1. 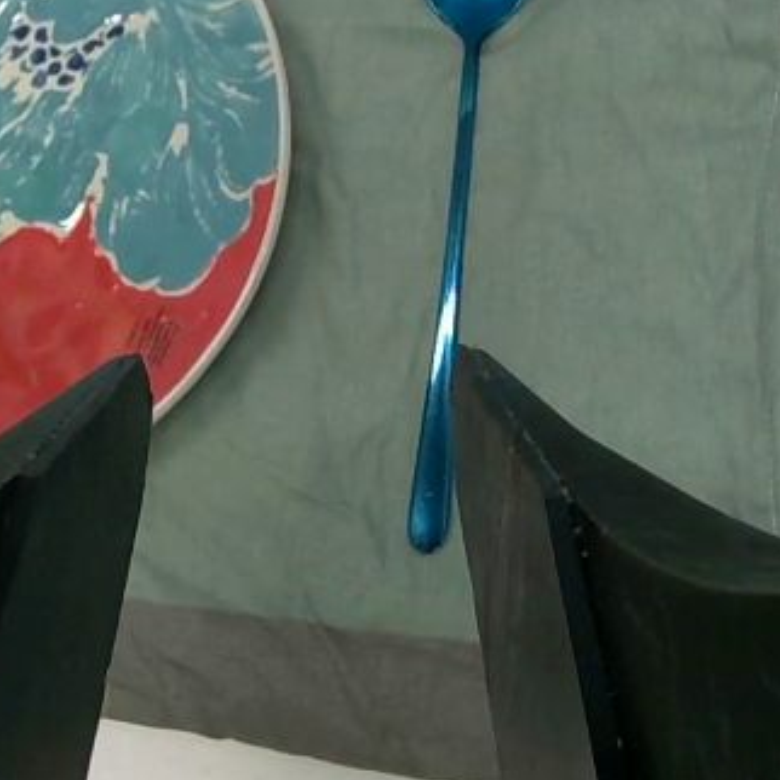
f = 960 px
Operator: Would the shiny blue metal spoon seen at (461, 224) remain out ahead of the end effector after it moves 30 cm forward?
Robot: No.
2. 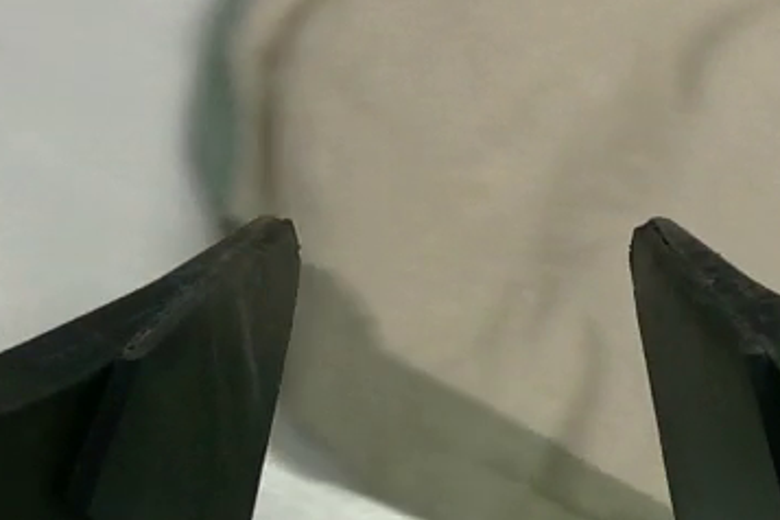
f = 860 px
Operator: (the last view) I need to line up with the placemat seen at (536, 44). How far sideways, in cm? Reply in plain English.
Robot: For the placemat seen at (536, 44): 2.0 cm to the right.
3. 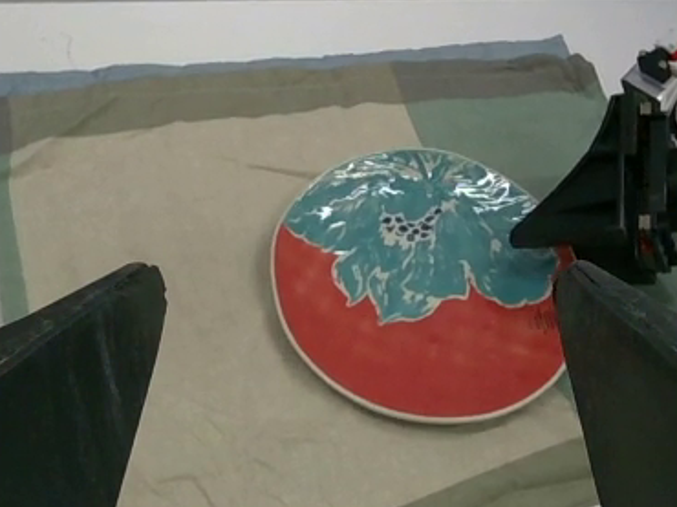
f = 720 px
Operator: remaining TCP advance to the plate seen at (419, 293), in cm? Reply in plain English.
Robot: 17.6 cm forward.
